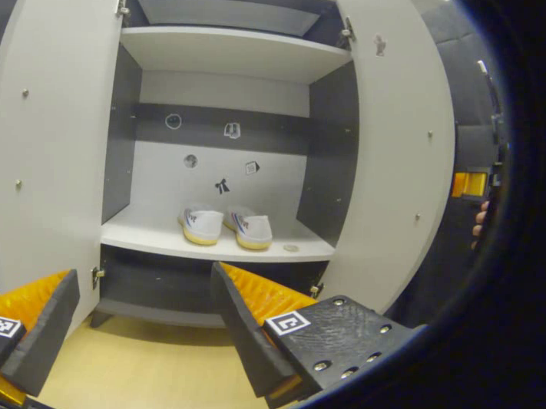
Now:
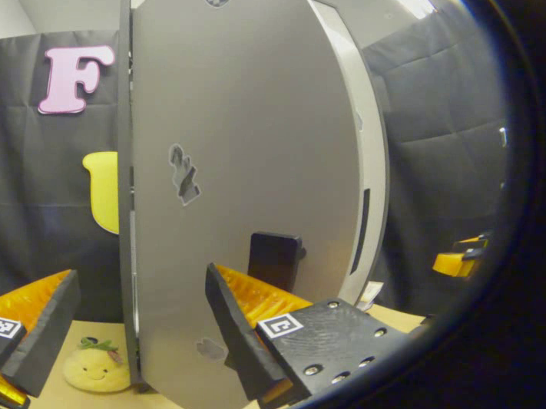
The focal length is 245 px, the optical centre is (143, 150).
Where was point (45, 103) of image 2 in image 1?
hidden
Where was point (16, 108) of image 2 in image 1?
hidden
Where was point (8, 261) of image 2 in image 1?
hidden
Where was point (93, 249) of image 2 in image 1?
hidden
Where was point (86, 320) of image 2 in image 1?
hidden
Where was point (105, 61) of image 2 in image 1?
hidden
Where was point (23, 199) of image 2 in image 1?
hidden
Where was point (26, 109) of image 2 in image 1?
hidden
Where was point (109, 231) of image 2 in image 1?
hidden
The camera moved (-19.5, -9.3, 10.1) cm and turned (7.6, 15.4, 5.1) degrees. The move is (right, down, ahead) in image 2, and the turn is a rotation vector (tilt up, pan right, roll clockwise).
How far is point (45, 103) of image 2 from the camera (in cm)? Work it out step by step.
Same point in image 1: hidden, so can't triangulate
Depth: about 89.0 cm
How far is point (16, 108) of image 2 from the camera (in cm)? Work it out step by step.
Same point in image 1: hidden, so can't triangulate
Depth: about 86.8 cm
